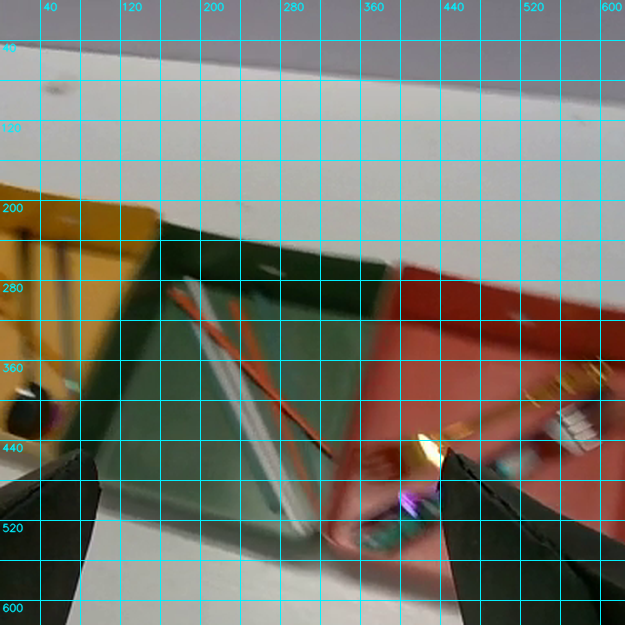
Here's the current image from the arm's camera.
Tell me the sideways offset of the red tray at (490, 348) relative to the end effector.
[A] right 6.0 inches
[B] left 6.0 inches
[A]
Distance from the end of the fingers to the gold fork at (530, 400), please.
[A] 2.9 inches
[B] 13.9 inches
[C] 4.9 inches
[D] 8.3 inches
[B]
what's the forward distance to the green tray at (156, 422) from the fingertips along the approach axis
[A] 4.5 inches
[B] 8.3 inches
[B]
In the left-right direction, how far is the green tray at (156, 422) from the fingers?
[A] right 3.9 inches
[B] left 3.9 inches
[B]
